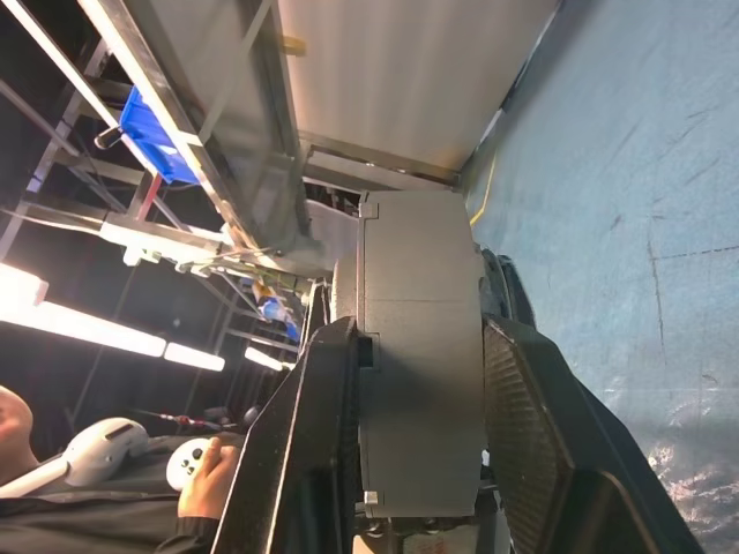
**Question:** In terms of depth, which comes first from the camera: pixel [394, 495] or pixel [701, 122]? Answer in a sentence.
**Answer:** That would be pixel [394, 495].

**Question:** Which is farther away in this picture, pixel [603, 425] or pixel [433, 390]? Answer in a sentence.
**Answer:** The more distant is pixel [433, 390].

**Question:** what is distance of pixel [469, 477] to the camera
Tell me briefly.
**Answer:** Looks like 3.7 inches.

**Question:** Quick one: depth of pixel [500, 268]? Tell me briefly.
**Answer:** 4.5 inches.

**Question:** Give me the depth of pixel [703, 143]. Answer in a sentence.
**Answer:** I'd say 8.8 inches.

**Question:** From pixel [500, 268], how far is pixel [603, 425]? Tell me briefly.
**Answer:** 2.2 inches or so.

